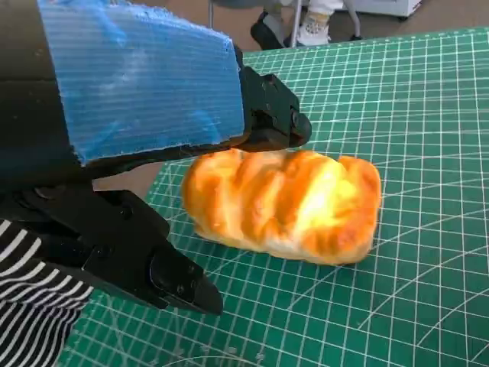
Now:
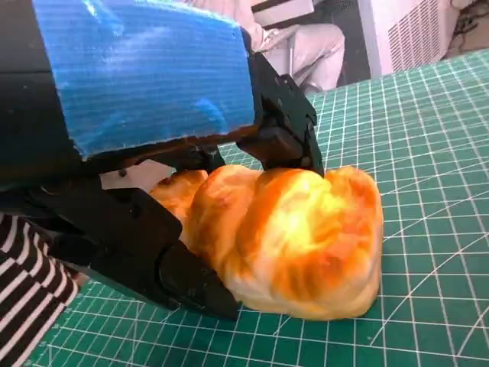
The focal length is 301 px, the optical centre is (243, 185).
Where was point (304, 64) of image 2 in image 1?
out of view
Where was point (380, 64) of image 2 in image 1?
out of view
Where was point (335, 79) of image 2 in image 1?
out of view
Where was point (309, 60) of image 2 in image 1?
out of view
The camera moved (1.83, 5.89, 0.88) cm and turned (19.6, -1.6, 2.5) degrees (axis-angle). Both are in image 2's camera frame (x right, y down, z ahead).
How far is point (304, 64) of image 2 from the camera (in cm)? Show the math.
In image 1: out of view, so can't triangulate
Depth ≈ 118.4 cm
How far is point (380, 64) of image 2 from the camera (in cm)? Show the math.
In image 1: out of view, so can't triangulate
Depth ≈ 117.1 cm
